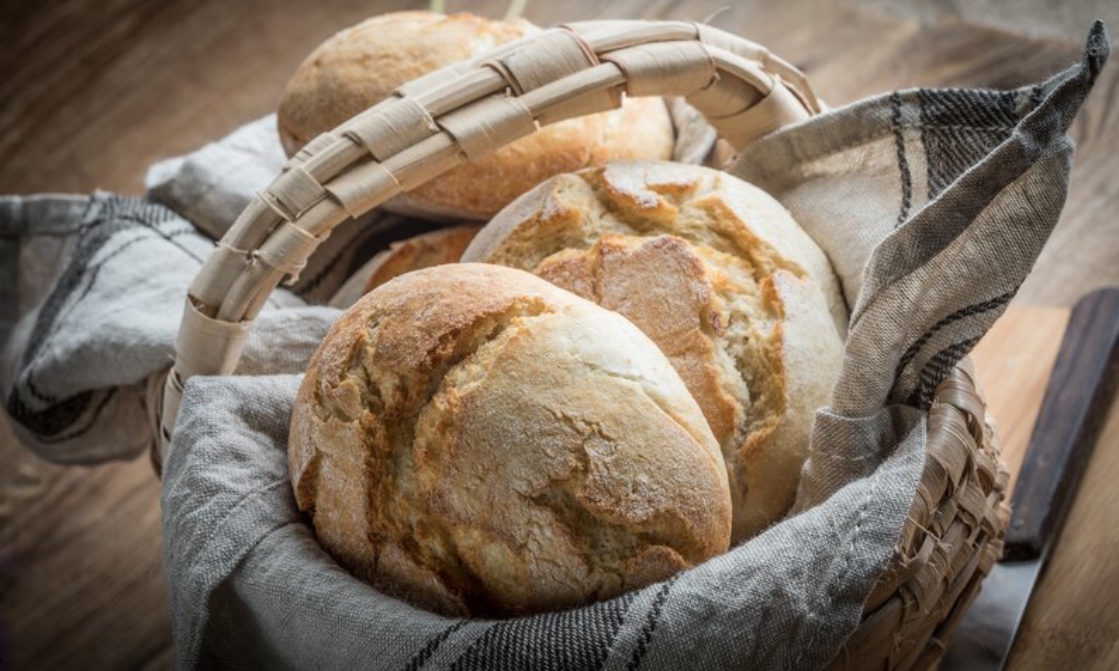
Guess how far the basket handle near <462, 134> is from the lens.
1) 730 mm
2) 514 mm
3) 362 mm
2) 514 mm
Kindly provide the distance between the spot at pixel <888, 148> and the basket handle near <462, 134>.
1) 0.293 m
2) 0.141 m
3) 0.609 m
2) 0.141 m
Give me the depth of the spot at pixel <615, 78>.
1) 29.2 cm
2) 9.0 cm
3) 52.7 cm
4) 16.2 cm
3) 52.7 cm
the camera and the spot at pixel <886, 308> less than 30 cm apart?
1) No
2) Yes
1) No
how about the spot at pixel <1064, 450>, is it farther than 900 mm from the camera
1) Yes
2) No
2) No
